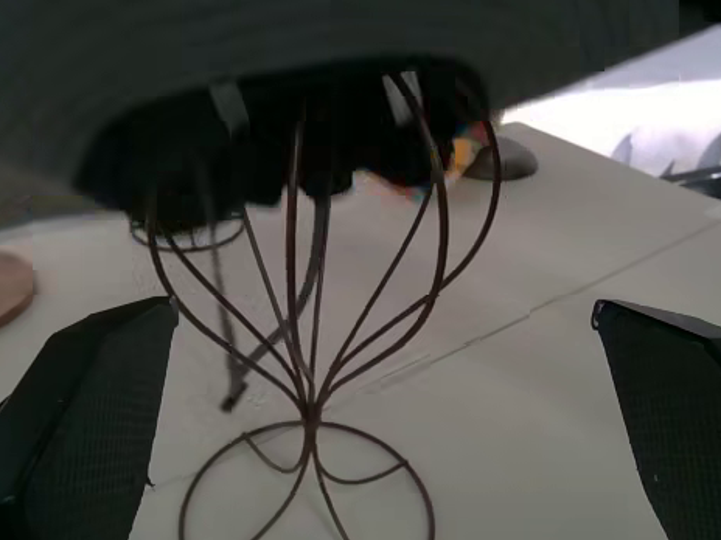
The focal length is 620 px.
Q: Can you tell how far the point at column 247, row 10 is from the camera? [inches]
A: approx. 5 in
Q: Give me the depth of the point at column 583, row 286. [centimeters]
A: approx. 59 cm
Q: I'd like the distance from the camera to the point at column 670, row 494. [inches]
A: approx. 3 in
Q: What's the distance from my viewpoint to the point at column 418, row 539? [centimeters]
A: approx. 35 cm
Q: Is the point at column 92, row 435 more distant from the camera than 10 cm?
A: no
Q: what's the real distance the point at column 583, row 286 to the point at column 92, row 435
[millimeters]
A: approx. 576 mm
